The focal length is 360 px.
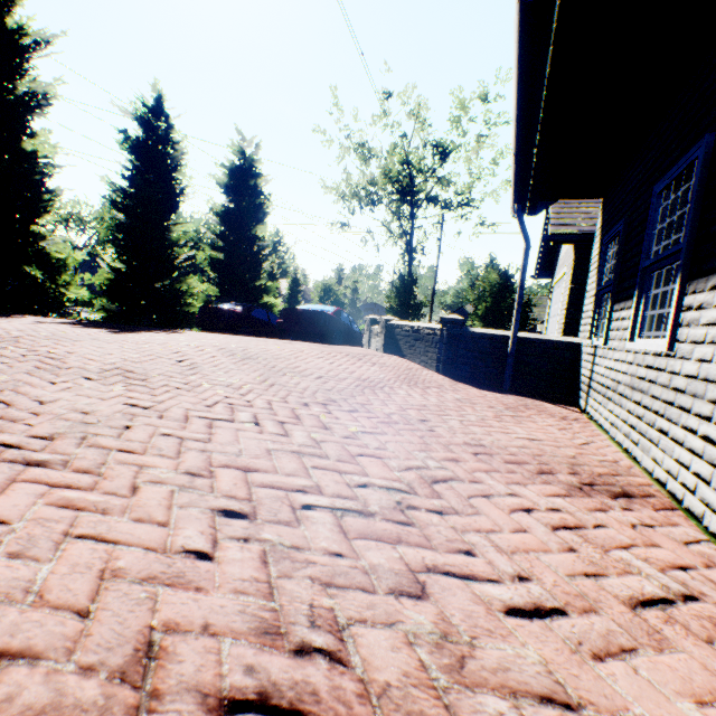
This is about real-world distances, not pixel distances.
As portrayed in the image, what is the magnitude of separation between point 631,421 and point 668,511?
119 centimetres

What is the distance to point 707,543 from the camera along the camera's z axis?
80.5 inches

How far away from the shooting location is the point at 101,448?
90.6 inches

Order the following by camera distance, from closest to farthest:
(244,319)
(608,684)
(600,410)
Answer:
(608,684)
(600,410)
(244,319)

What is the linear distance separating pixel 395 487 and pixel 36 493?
1873 mm

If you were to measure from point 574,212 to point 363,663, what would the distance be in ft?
34.7

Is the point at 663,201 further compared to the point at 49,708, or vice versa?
the point at 663,201

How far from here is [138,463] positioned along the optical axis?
2.15 metres

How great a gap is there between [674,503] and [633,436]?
0.81 metres

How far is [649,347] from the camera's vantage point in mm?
3070

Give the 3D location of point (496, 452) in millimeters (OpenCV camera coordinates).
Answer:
(1201, 822, 3111)

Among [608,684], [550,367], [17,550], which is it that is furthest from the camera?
[550,367]

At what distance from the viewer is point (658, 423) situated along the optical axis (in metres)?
2.81

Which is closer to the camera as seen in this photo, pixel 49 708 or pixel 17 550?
pixel 49 708

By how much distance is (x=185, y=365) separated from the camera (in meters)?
4.85

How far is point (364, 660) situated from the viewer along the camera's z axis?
1101 millimetres

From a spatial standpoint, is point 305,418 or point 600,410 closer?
point 305,418

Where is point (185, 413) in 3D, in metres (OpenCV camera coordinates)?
(-1.52, 0.49, 3.14)

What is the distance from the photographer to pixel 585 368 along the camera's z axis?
5559 mm

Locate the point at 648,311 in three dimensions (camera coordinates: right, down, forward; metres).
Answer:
(2.90, -0.46, 3.57)

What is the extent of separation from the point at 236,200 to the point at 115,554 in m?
22.3

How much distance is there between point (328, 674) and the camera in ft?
3.44

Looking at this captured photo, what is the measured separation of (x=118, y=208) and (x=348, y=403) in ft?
53.1
